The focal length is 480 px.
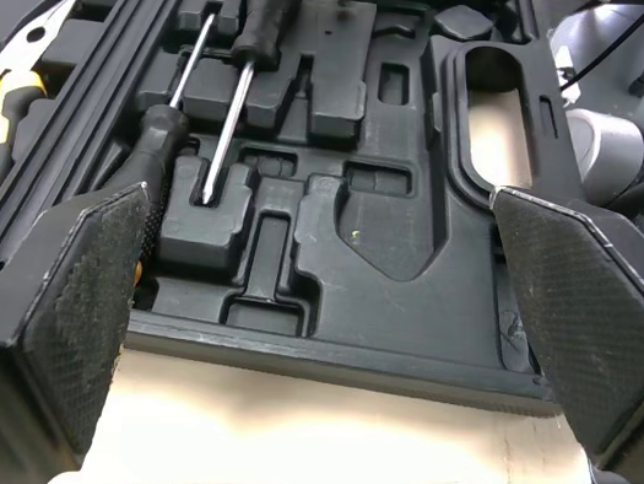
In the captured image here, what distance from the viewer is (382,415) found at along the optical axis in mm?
164

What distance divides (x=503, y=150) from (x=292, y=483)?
0.161m

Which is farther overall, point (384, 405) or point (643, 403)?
point (384, 405)

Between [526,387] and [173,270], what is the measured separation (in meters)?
0.119

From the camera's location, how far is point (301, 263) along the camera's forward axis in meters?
0.162

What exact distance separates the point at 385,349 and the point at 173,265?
0.078 metres

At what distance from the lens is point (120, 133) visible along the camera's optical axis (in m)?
0.186

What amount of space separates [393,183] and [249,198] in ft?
0.214

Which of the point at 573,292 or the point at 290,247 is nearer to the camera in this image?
the point at 573,292

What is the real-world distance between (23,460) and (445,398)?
122 millimetres

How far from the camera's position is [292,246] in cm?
17.2

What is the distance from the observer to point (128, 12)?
21.4 cm

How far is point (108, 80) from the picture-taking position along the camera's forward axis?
0.631 ft

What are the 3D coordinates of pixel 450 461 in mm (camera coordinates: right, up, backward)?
(41, -70, -157)

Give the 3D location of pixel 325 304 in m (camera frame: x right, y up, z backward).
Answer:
(0.001, -0.020, -0.155)

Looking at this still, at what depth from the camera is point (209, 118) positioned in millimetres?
200

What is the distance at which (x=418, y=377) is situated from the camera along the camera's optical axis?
14.1cm

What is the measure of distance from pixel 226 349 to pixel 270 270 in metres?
0.040

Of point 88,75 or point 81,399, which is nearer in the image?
point 81,399

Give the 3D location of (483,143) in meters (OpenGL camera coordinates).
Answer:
(0.073, 0.044, -0.218)

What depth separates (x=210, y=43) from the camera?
0.228 metres
